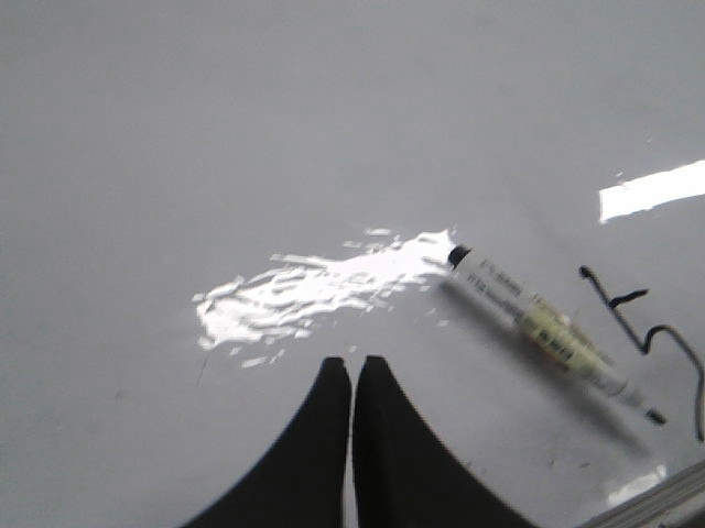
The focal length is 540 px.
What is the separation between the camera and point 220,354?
0.254m

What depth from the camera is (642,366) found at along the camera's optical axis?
0.294 metres

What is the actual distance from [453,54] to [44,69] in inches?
10.91

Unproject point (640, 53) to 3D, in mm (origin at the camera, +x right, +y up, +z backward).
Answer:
(243, 160, -464)

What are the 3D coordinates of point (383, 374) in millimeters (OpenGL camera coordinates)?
(6, -25, -101)

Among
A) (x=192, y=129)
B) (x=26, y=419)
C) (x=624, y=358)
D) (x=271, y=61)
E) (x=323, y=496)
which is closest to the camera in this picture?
(x=323, y=496)

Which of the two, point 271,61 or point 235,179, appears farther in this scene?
point 271,61

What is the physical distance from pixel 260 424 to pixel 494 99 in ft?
0.918

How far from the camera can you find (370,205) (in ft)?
1.054

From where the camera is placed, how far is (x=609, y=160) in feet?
1.258

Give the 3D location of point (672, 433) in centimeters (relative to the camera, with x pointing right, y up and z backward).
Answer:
(15.9, -9.6, -27.3)

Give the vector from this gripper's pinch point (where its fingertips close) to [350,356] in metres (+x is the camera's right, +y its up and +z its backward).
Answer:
(-0.001, -0.023, -0.150)

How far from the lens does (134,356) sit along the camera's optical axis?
246mm

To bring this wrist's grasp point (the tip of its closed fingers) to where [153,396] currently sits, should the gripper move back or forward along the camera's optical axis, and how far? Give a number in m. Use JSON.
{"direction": "forward", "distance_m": 0.122}

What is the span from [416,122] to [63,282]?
232mm

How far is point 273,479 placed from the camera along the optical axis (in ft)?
0.229

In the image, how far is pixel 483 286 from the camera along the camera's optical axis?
303mm

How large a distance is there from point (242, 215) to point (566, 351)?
187mm

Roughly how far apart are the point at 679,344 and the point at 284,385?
0.738 ft

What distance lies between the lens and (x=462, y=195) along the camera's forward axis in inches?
13.38

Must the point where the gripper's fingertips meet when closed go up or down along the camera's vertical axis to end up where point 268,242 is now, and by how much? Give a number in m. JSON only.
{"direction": "up", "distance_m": 0.033}

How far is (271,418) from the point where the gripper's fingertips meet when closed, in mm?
139

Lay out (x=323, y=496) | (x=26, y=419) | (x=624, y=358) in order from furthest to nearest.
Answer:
(x=624, y=358) → (x=26, y=419) → (x=323, y=496)

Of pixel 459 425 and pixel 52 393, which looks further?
pixel 459 425

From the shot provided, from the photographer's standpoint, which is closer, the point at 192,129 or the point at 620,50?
the point at 192,129

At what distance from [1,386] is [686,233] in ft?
1.287

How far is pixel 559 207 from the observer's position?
0.350 meters
